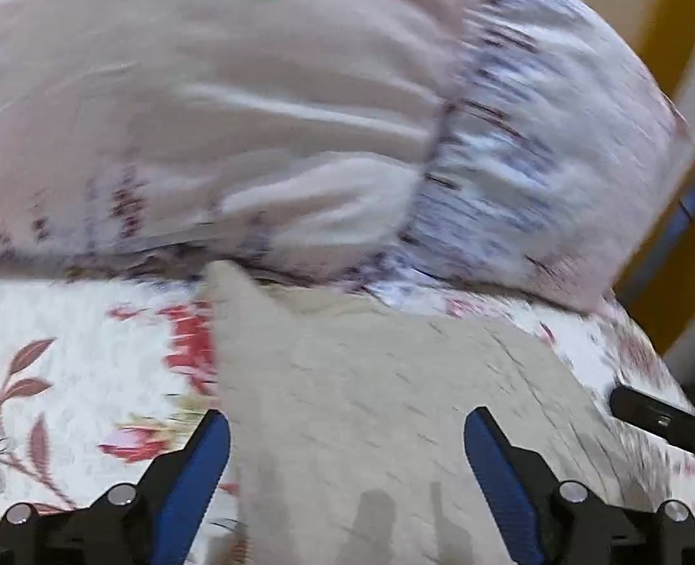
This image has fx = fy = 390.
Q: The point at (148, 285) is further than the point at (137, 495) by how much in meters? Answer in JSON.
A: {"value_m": 0.182}
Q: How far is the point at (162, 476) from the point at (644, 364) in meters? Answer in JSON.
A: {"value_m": 0.681}
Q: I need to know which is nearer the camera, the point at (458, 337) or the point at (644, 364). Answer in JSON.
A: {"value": "point at (458, 337)"}
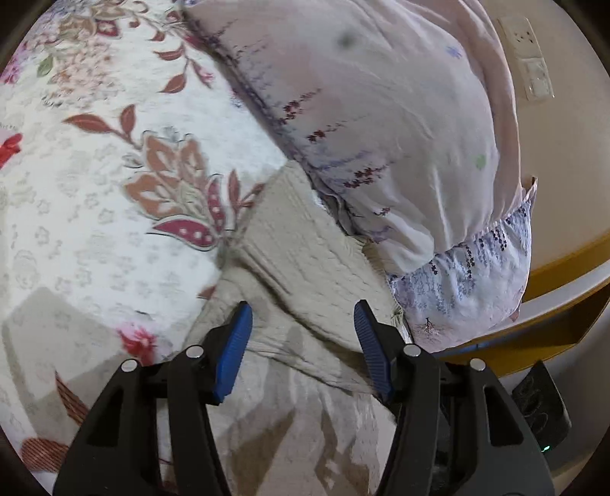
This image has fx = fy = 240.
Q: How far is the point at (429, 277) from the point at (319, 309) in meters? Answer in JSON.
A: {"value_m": 0.317}
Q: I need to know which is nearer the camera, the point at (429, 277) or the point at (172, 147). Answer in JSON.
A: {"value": "point at (172, 147)"}
